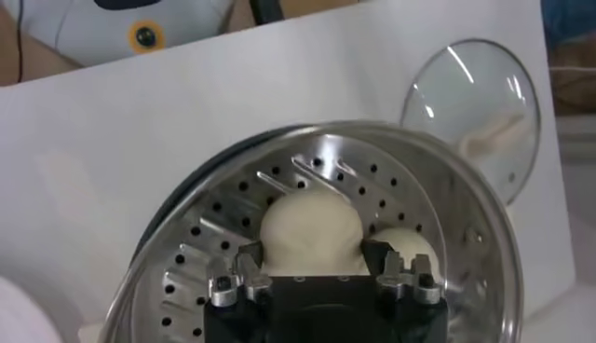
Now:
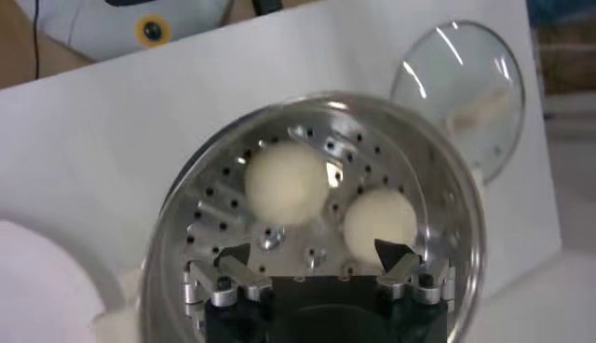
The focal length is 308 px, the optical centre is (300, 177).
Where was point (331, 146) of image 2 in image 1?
[341, 179]
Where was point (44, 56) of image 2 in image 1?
[28, 60]
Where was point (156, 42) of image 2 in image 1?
[149, 48]
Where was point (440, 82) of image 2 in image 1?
[452, 102]
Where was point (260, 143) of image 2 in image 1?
[258, 174]
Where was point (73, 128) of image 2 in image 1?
[41, 144]
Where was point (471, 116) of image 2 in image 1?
[487, 140]
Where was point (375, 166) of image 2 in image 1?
[390, 200]
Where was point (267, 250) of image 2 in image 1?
hidden
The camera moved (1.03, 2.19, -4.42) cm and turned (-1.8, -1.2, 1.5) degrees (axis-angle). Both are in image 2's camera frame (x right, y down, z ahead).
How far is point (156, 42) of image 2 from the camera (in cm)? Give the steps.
Match in image 1: (149, 48)
Lens distortion: small
With the camera's turn undone = (149, 48) rotated by (1.8, 1.2, -1.5) degrees = (152, 42)
Parallax in x = 152 − 156 = -4 px, too small to triangulate
Depth ≈ 82.0 cm
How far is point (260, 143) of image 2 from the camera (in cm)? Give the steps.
Match in image 1: (258, 174)
Lens distortion: small
With the camera's turn undone = (258, 174) rotated by (1.8, 1.2, -1.5) degrees = (264, 165)
Parallax in y = 165 − 143 = 22 px
Pixels from centre = 165 − 177 = -12 px
Depth = (focal length × move down − pixels from centre × move ahead) / parallax = (308 × 2.19 − (-12) × (-4.42)) / 22 = (674.52 − 53.04) / 22 = 621.48 / 22 = 28.2 cm
